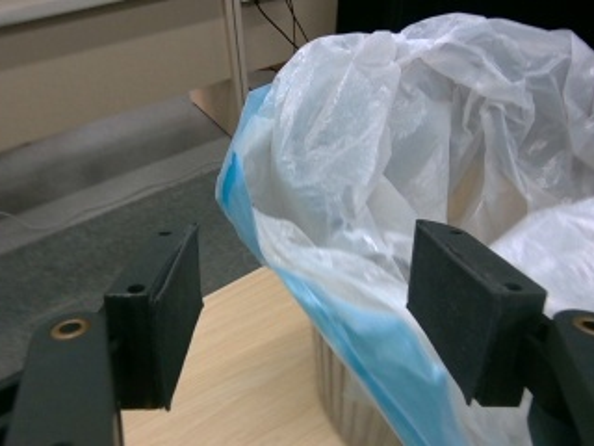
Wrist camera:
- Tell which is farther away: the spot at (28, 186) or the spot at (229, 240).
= spot at (28, 186)
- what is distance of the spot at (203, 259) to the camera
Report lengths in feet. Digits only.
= 4.3
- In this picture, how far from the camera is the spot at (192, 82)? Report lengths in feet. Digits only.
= 4.9
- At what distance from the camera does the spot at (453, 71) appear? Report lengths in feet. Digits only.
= 0.8
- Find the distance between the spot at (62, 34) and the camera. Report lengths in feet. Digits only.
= 3.8
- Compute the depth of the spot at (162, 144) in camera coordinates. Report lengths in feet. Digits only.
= 6.0
